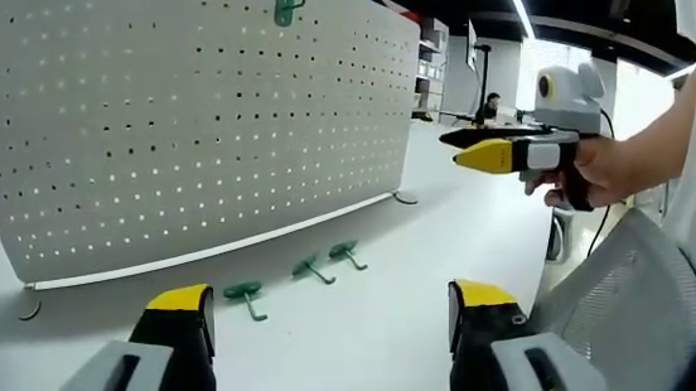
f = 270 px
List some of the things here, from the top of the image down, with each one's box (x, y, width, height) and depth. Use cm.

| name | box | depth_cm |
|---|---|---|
| green hook | [329, 240, 39, 31] | 35.3 |
| green hook | [293, 254, 42, 31] | 31.5 |
| green hook | [223, 281, 44, 41] | 25.6 |

